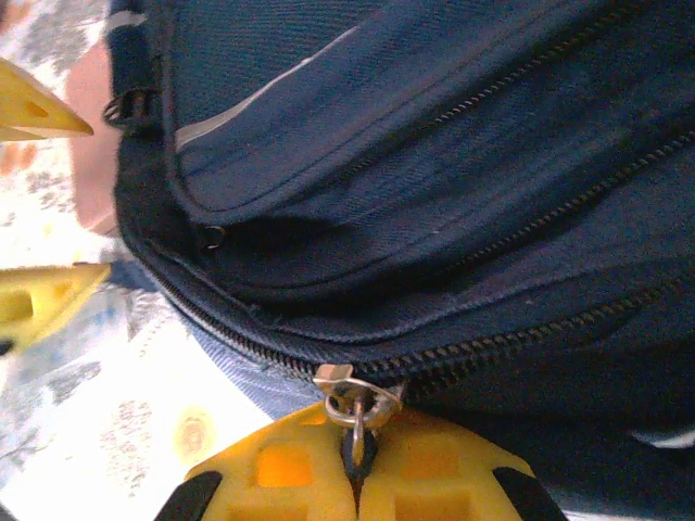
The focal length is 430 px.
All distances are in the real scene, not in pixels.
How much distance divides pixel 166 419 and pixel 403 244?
0.219 meters

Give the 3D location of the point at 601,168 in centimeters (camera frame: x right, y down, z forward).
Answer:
(6.2, -2.3, 10.4)

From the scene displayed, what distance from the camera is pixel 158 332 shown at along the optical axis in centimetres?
27.8

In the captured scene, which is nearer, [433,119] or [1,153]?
[433,119]

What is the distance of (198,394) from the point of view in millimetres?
252

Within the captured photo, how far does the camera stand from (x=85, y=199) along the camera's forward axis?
30.1cm

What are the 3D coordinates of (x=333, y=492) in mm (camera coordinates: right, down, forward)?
(-2, 32, 58)

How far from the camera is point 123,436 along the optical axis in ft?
0.899

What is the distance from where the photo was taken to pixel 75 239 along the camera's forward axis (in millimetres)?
348

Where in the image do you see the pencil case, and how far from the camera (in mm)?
(92, 103), 322 mm

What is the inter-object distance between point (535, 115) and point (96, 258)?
33.3 centimetres

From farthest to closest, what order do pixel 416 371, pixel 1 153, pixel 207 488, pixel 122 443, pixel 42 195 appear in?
pixel 1 153 > pixel 42 195 > pixel 122 443 > pixel 416 371 > pixel 207 488

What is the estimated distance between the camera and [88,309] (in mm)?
305

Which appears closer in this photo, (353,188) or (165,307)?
(353,188)

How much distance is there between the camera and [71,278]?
0.148 metres

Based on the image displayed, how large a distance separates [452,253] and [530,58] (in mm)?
53

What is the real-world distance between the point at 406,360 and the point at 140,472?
0.812 feet

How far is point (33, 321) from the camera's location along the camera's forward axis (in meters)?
0.142
